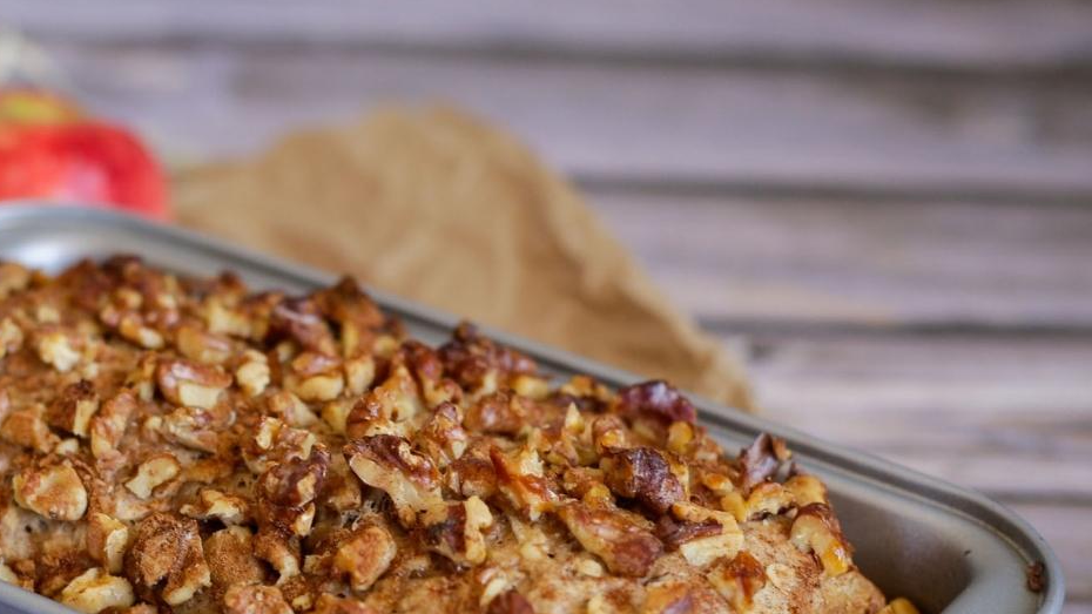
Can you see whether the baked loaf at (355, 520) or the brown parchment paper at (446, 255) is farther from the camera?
The brown parchment paper
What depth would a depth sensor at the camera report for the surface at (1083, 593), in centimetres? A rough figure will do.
56cm
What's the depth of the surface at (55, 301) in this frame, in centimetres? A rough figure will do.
53cm
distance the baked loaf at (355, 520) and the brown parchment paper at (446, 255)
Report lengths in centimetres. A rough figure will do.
18cm
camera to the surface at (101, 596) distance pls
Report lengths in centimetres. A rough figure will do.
47cm
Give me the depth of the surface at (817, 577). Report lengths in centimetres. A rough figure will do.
47cm
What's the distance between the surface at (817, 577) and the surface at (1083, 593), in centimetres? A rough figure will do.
11cm
